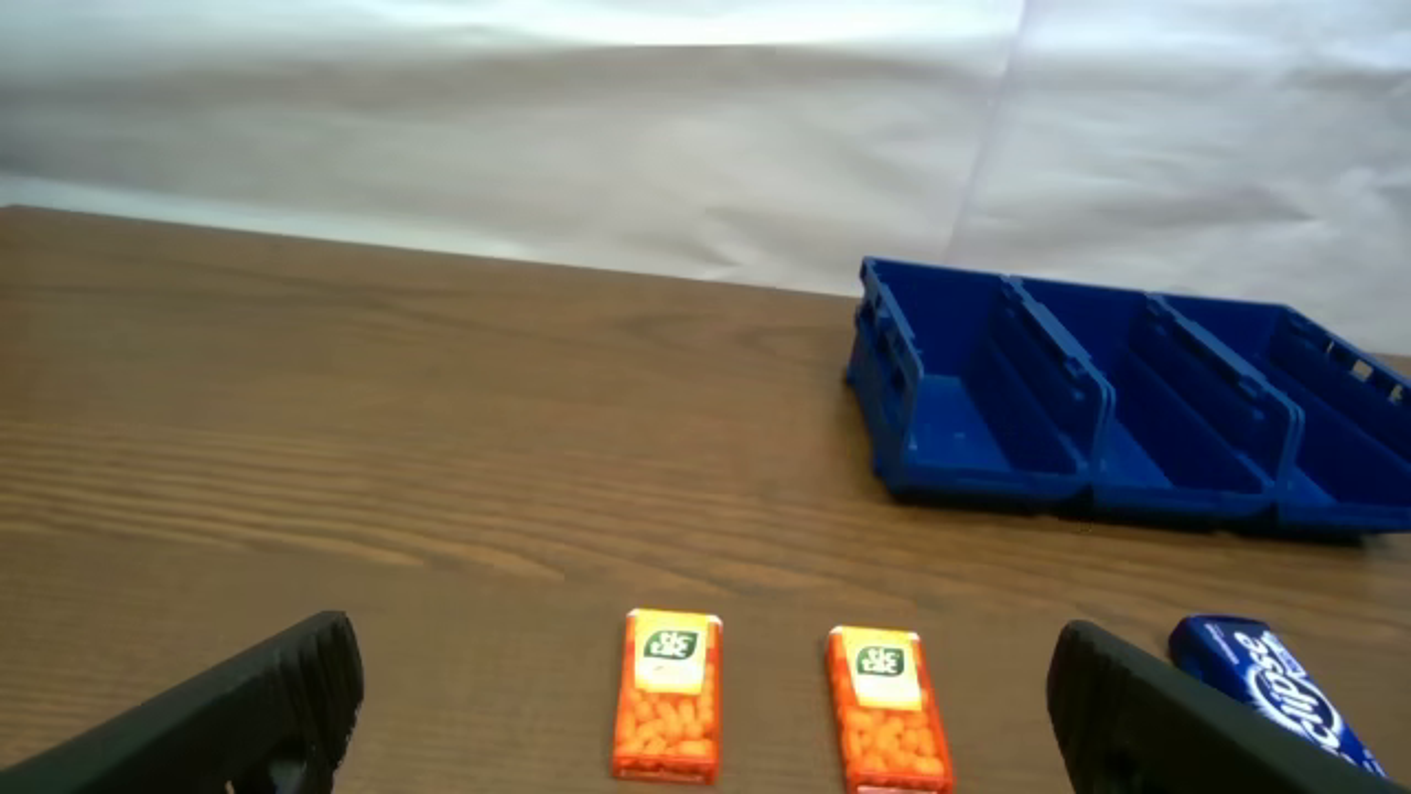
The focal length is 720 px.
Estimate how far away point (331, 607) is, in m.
0.292
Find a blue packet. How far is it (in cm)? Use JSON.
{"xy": [1226, 649], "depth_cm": 29.0}
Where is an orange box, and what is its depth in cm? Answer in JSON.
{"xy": [669, 698], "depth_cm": 26.1}
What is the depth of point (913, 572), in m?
0.344
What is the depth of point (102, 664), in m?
0.259
